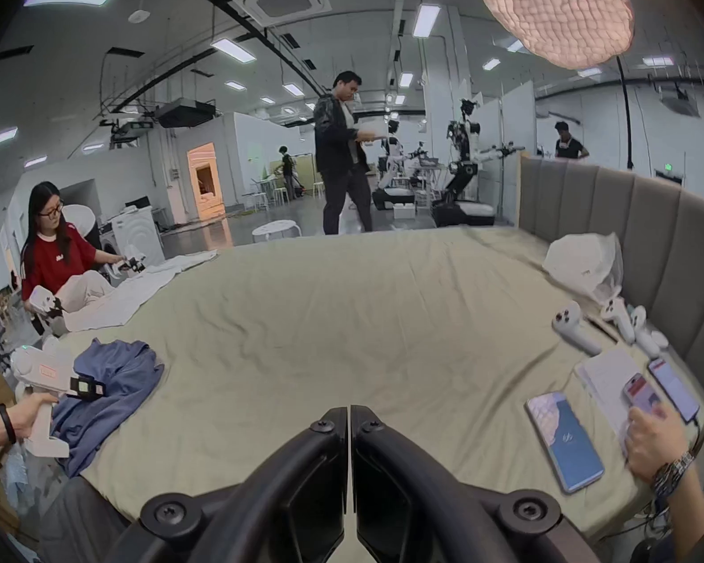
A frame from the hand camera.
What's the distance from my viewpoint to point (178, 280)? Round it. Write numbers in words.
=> eighty-eight centimetres
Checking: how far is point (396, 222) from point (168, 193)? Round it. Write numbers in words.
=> six hundred seventy-eight centimetres
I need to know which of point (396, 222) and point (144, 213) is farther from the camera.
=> point (396, 222)
